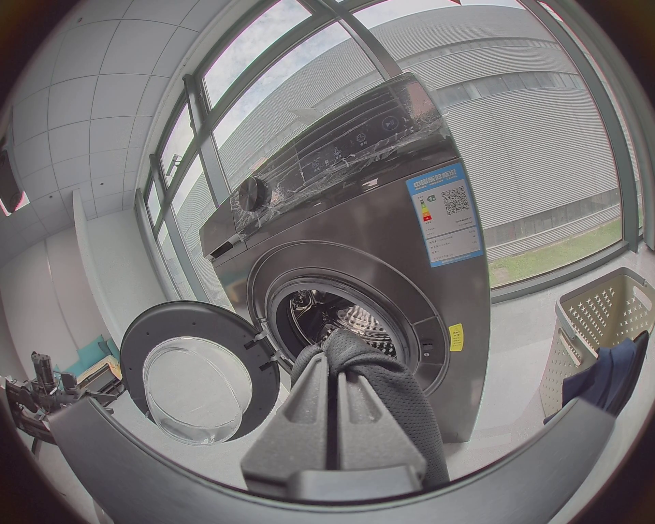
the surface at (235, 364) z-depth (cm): 38.0
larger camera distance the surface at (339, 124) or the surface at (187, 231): surface at (187, 231)
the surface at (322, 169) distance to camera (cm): 21.3
